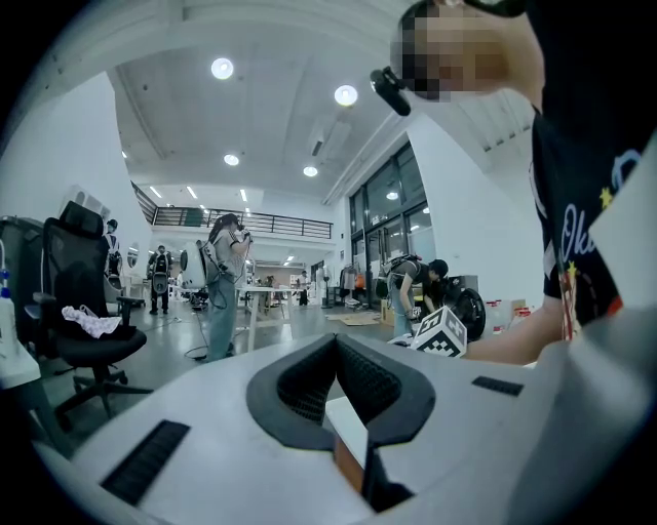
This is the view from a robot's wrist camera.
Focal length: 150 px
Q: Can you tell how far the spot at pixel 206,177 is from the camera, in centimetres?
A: Maybe 524.5 cm.
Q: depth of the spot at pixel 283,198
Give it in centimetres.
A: Somewhere near 654.3 cm.
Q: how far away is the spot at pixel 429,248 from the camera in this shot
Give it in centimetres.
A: Maybe 298.5 cm.
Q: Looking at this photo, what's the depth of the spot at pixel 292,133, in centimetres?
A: 420.0 cm from the camera.
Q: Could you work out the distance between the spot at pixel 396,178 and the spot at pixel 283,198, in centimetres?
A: Best guess: 483.5 cm.
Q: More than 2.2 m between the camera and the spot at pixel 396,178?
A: yes
